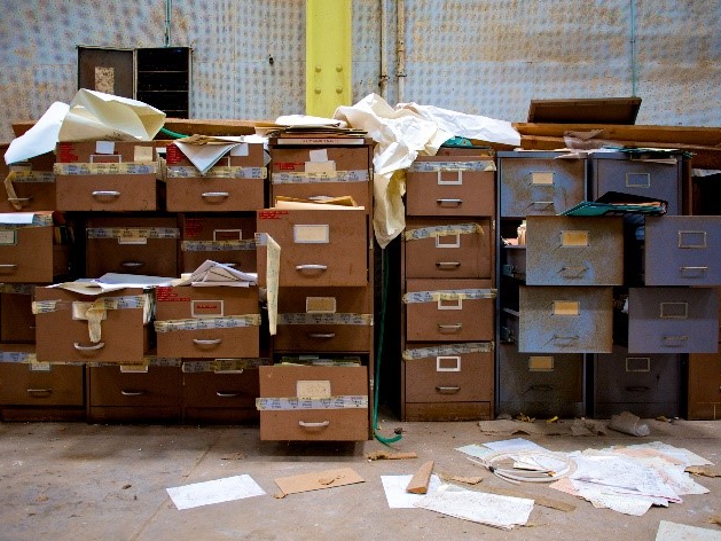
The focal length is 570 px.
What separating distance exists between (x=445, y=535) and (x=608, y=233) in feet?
4.92

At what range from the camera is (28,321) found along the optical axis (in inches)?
116

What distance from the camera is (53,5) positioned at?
3886 mm

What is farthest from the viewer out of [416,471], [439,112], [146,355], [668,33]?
[668,33]

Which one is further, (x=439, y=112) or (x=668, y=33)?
(x=668, y=33)

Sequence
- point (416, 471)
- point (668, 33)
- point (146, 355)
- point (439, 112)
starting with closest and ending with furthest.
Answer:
point (416, 471) → point (146, 355) → point (439, 112) → point (668, 33)

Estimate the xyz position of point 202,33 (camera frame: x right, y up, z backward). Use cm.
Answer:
(-107, 160, -390)

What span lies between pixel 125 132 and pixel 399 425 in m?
1.97

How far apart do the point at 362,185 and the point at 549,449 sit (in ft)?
4.69

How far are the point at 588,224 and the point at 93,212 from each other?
95.1 inches

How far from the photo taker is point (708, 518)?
5.97 ft

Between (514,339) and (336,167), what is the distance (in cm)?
121

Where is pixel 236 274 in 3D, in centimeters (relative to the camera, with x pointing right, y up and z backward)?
(-52, -2, -243)

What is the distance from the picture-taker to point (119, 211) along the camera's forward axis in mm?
2743

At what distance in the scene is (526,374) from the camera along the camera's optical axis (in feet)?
9.76

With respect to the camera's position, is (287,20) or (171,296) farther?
(287,20)

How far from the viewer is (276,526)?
179 cm

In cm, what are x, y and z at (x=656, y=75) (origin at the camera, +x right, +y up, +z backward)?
(202, 134, -388)

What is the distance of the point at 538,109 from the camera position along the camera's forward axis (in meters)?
3.37

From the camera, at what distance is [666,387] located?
3.00 m

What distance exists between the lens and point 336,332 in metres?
2.64

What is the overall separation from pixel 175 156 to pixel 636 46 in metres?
3.16
